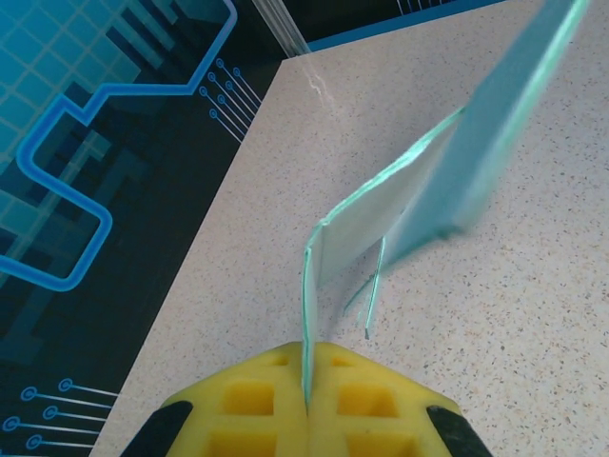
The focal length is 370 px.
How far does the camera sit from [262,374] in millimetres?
73

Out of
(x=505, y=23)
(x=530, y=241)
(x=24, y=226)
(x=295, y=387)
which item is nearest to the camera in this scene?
(x=295, y=387)

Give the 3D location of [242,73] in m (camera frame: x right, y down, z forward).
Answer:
(-0.127, -0.314, 0.752)

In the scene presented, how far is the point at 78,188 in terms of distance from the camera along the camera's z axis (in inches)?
20.43

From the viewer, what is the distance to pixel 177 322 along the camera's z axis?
58.9 cm

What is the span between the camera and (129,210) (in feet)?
1.902

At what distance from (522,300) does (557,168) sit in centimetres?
16.0

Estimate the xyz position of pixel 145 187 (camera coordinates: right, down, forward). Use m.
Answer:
(-0.258, -0.066, 0.598)

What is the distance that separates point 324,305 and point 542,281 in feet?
0.792

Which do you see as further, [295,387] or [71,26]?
[71,26]

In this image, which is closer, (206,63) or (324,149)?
(324,149)

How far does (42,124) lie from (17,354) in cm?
30.0

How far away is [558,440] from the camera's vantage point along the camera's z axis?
29.7 cm

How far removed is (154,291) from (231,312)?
16.5cm

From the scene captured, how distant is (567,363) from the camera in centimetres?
31.9

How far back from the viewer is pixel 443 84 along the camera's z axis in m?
0.558

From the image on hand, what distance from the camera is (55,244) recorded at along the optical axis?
0.499 m

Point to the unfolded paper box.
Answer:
(381, 225)
